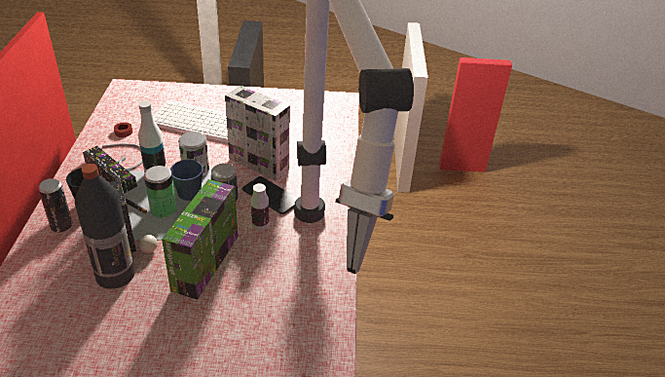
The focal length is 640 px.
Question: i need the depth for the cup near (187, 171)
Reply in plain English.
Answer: It's roughly 1.68 m from the lens.

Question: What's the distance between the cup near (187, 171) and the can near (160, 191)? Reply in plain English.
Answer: The distance is about 0.15 m.

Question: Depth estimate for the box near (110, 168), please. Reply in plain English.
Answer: 1.69 m.

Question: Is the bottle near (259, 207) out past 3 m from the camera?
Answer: No.

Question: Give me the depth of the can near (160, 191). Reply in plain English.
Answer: It's about 1.54 m away.

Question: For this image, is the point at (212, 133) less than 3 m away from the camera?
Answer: Yes.

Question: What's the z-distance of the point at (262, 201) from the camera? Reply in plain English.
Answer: 1.53 m from the camera.

